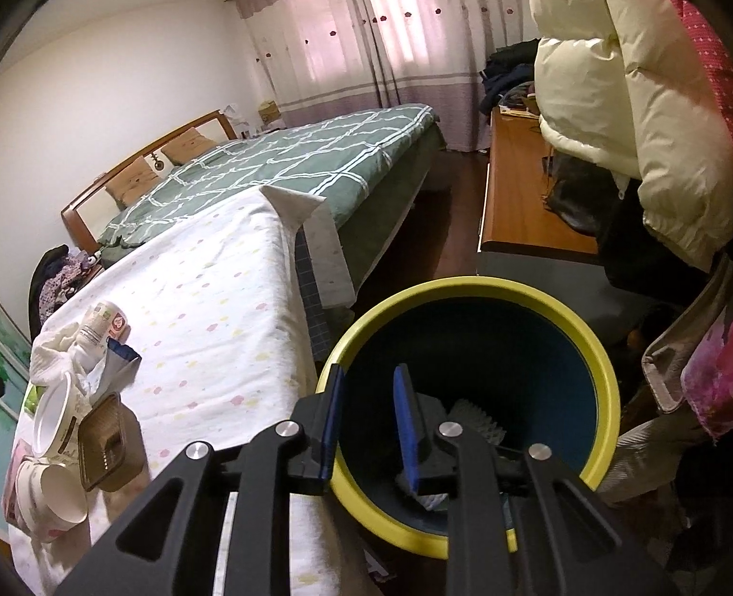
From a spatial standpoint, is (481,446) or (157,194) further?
(157,194)

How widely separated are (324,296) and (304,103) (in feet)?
9.997

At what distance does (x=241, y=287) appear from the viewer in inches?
10.28

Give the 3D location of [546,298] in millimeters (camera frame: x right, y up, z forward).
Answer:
(161, 0, 227)

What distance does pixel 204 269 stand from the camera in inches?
11.99

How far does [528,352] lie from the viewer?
257 millimetres

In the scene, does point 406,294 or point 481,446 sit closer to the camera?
point 481,446

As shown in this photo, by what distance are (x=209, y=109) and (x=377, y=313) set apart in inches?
129.71

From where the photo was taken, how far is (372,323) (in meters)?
0.260

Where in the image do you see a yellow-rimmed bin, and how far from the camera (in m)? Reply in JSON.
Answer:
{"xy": [604, 371], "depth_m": 0.164}

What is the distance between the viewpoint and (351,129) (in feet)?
4.873

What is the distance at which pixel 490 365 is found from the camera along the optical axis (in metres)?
0.295

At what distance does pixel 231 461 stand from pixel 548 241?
57.3 centimetres

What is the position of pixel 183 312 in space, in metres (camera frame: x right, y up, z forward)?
(-0.186, -0.014, 0.257)

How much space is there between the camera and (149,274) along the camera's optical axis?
0.346 meters

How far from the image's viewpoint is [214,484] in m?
0.061

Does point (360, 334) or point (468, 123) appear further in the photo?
point (468, 123)

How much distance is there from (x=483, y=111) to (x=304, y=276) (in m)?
2.101
